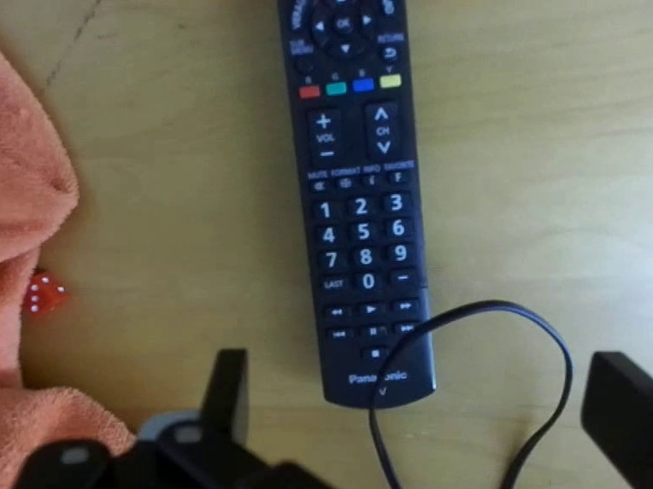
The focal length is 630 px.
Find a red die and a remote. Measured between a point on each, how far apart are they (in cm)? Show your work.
Red die: pixel (45, 293), depth ≈ 29.4 cm
Remote: pixel (364, 214), depth ≈ 25.7 cm
Difference in the image plane ≈ 14.9 cm
Depth difference = 29.4 − 25.7 = 3.7 cm
Straight-line distance = √(difference in the image plane² + depth difference²) = √(14.9² + 3.7²) = 15.4 cm
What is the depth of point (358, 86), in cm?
24.3
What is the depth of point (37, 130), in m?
0.28
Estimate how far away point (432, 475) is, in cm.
31.3
